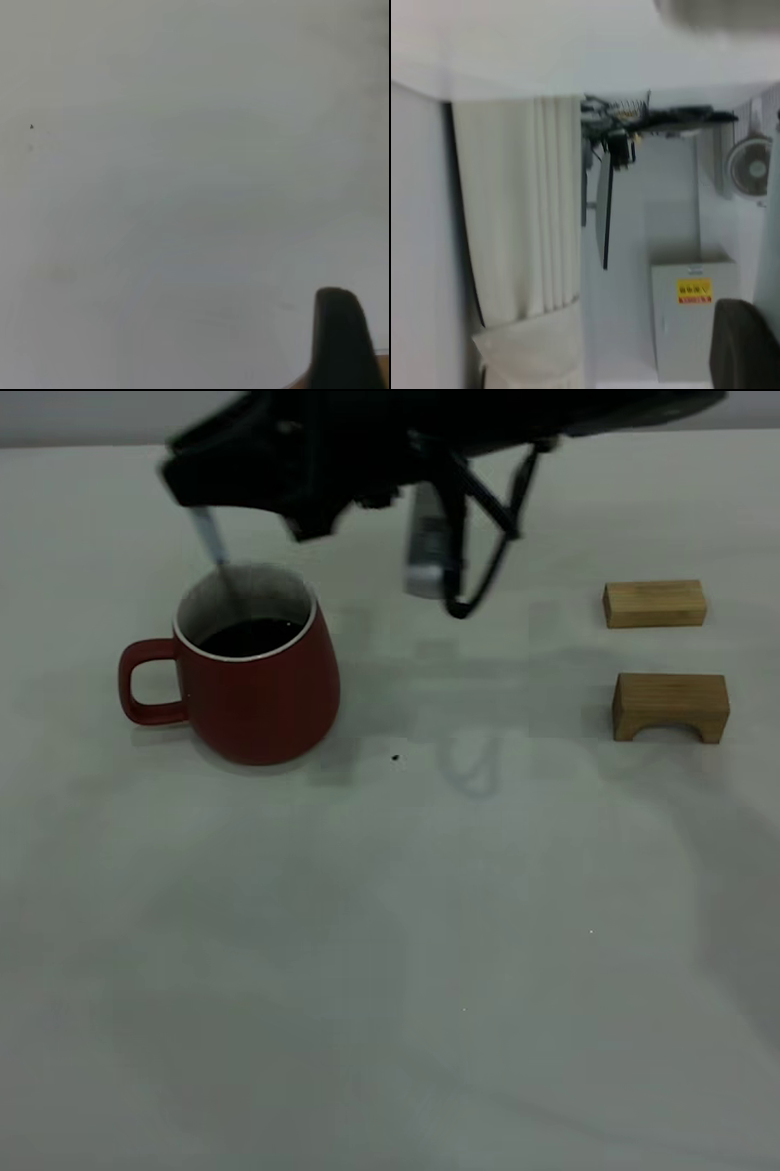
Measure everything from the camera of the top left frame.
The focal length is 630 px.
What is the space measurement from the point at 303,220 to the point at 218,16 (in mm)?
222

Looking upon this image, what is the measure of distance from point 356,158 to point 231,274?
0.481 ft

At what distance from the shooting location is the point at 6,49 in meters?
0.59

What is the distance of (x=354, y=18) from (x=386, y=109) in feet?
0.34

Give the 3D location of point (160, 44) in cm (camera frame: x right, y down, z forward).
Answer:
(-3.1, -13.9, 58.8)

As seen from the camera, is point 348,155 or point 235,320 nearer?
point 235,320

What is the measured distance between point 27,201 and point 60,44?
158mm

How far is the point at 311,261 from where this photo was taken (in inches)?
19.22

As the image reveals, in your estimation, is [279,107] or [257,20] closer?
[279,107]

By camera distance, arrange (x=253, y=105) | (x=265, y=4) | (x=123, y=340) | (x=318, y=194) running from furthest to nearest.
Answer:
1. (x=265, y=4)
2. (x=253, y=105)
3. (x=318, y=194)
4. (x=123, y=340)

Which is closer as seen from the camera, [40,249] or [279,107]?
[40,249]

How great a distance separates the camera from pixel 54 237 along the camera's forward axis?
0.51 meters

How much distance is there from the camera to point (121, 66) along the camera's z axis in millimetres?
579

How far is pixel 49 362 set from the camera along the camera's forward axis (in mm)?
467

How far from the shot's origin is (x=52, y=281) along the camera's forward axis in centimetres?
49.3

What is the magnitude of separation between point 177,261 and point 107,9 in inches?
10.37

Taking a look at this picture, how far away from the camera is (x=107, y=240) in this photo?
506 mm

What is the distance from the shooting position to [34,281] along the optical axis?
1.623ft

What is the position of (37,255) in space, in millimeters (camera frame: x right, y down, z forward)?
(-121, 48, 504)

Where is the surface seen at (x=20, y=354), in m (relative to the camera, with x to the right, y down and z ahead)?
(-0.125, 0.115, 0.471)

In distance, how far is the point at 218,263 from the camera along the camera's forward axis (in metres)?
0.49

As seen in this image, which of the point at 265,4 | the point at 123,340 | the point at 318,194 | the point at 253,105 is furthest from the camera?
the point at 265,4

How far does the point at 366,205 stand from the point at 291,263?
0.08 meters
